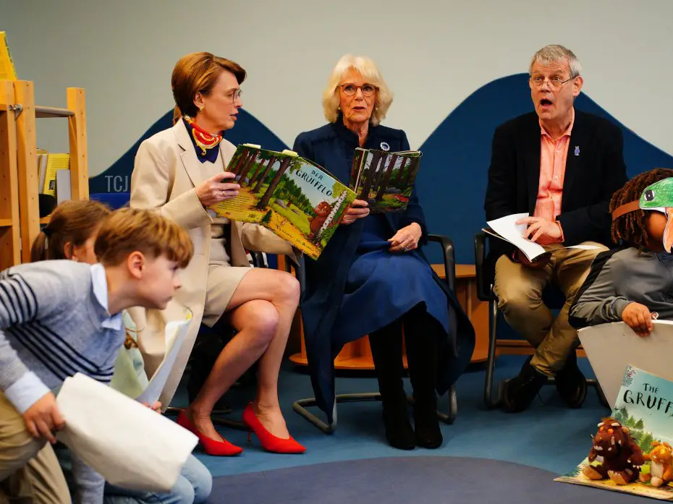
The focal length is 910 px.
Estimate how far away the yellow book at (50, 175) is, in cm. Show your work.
Edges: (54, 153), (54, 195)
True span ≈ 18.9 cm
Apparent span = 195 − 153 = 42 px
Distance from the camera = focal length × true span ÷ apparent span = 910 × 18.9 ÷ 42 = 409.5 cm
